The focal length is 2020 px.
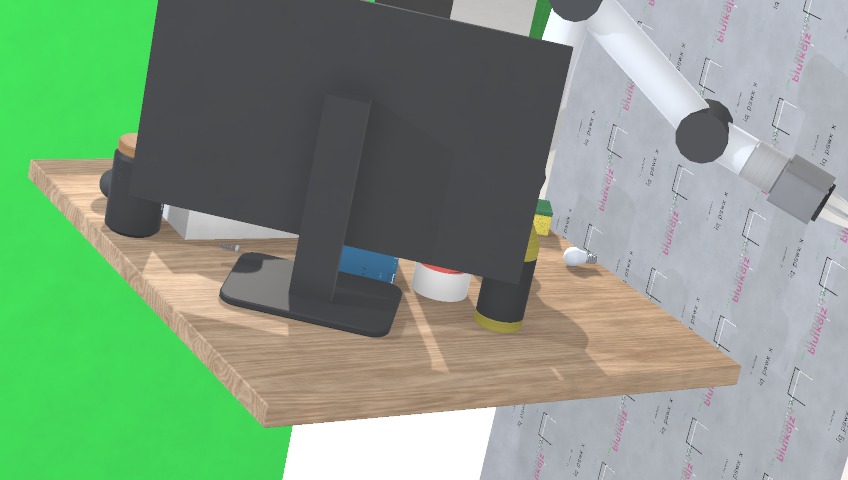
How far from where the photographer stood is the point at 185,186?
256.3cm

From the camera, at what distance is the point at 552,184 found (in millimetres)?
3380

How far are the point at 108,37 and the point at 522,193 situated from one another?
3.182ft

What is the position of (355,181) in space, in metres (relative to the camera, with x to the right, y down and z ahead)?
(-0.086, -0.073, 2.525)

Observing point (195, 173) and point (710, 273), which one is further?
point (710, 273)

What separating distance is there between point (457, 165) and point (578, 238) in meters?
0.84

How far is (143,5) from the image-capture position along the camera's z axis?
126.62 inches

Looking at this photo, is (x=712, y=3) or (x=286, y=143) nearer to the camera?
(x=286, y=143)

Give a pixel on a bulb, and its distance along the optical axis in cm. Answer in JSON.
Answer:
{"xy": [579, 257], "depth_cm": 287.3}

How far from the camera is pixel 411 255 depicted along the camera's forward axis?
2558mm

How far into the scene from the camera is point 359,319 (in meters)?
2.54

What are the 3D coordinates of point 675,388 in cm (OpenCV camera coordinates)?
(32.6, 19.3, 262.0)

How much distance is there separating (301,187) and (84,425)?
1.11m

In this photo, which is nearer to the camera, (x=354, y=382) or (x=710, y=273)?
(x=354, y=382)

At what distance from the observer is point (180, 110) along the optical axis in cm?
253.0

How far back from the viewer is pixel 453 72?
2.47m

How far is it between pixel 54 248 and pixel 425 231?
981 mm

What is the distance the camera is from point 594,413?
3.30 meters
